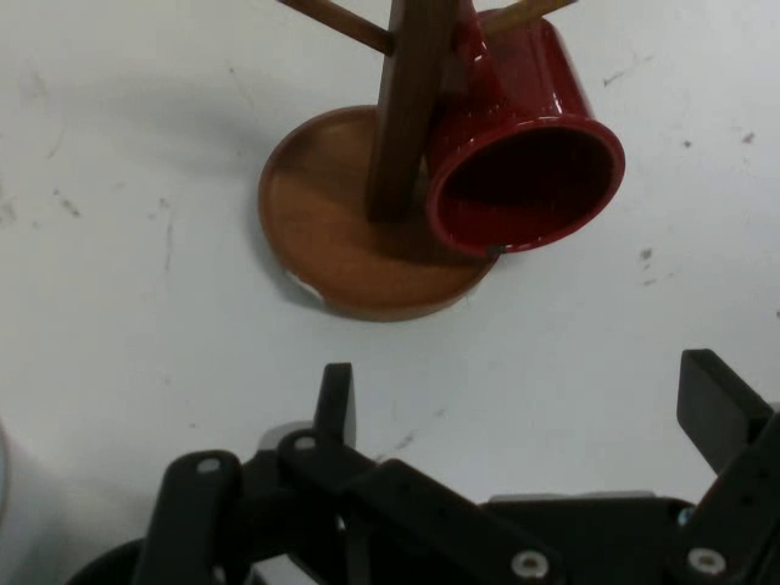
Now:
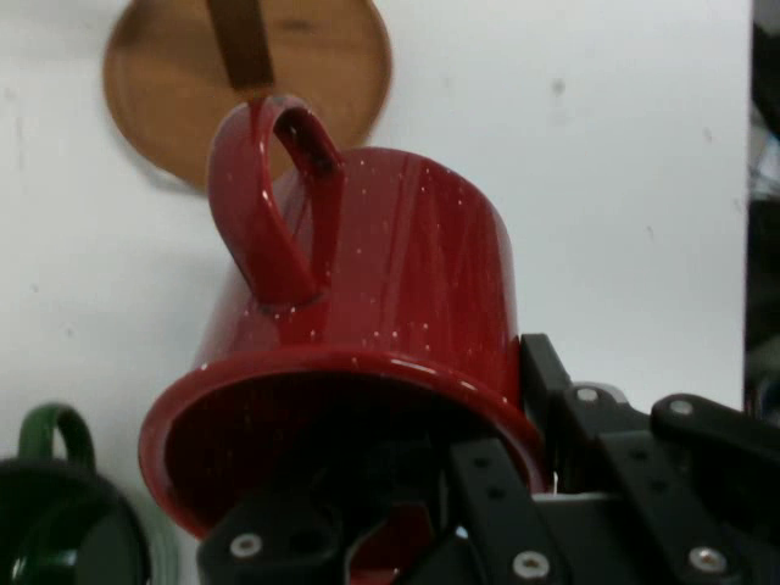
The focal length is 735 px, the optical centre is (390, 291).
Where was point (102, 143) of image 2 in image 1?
[244, 255]
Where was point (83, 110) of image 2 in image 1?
[229, 224]
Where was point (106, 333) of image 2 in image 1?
[232, 429]
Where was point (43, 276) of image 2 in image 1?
[178, 368]
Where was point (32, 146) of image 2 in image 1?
[180, 251]
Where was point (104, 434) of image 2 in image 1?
hidden
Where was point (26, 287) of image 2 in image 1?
[161, 377]
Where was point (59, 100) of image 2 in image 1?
[208, 213]
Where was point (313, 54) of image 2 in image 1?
hidden
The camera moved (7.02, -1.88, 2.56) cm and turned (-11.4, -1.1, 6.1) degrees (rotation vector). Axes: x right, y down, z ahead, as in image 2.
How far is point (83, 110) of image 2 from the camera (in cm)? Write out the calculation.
In image 1: (229, 224)
Lens distortion: small
With the camera's turn undone = (229, 224) rotated by (11.4, 1.1, -6.1) degrees = (224, 90)
Parallax in x = 224 - 83 = 141 px
Pixels from centre = 224 - 390 = -166 px
Depth = (focal length · move right - pixels from centre · move ahead) / parallax = (735 · 7.02 - (-166) · 2.56) / 141 = (5159.7 - (-424.96)) / 141 = 5584.66 / 141 = 39.6 cm
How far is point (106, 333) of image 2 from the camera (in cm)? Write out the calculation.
In image 1: (232, 429)
Lens distortion: small
With the camera's turn undone = (232, 429) rotated by (11.4, 1.1, -6.1) degrees = (257, 296)
Parallax in x = 257 - 106 = 151 px
Pixels from centre = 257 - 390 = -133 px
Depth = (focal length · move right - pixels from centre · move ahead) / parallax = (735 · 7.02 - (-133) · 2.56) / 151 = (5159.7 - (-340.48)) / 151 = 5500.18 / 151 = 36.4 cm
